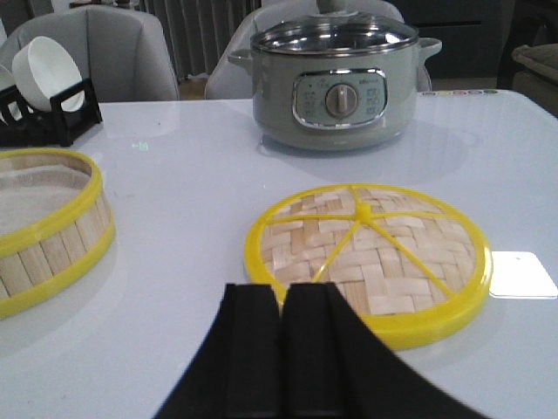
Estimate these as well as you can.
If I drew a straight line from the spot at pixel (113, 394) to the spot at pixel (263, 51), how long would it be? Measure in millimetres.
439 millimeters
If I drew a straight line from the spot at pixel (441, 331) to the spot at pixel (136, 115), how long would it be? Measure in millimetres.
677 millimeters
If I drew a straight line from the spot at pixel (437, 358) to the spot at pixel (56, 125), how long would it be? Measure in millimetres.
634 millimeters
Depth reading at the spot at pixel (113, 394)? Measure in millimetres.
291 millimeters
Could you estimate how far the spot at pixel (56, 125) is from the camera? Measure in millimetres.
679 millimeters
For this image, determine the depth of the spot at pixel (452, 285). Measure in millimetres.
331 millimeters
